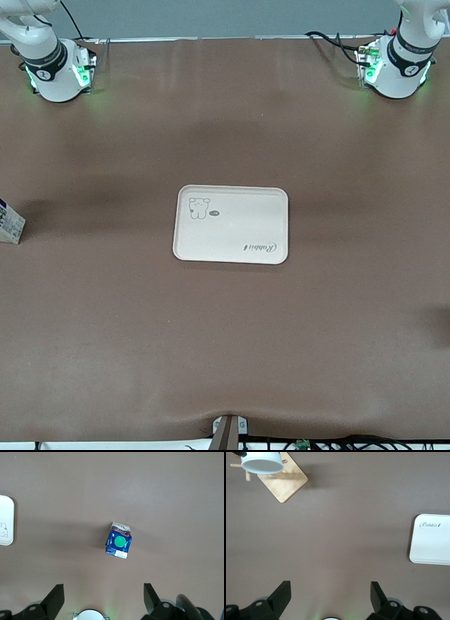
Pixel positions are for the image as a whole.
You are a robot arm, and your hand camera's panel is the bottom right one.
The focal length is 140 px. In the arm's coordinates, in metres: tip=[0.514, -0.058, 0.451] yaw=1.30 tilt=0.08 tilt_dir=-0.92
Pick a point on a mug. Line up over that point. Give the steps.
Mug: pixel (262, 462)
Where the gripper would land: (341, 535)
Error right in the picture ~ -0.177 m
Error up in the picture ~ 0.218 m
Picture right, in the arm's axes = (cos(yaw), sin(yaw)) = (cos(1.30), sin(1.30)) = (0.267, 0.964)
Picture up, in the arm's axes = (-sin(yaw), cos(yaw)) = (-0.964, 0.267)
Move = error right * picture right + error up * picture up = -0.177 * (0.267, 0.964) + 0.218 * (-0.964, 0.267) = (-0.257, -0.112) m
Target = tip + move = (0.514, -0.058) + (-0.257, -0.112) = (0.257, -0.170) m
Distance to move = sqrt((-0.257)**2 + (-0.112)**2) = 0.280 m
Lined up before moving (within 0.02 m)? 0.280 >= 0.02, so no
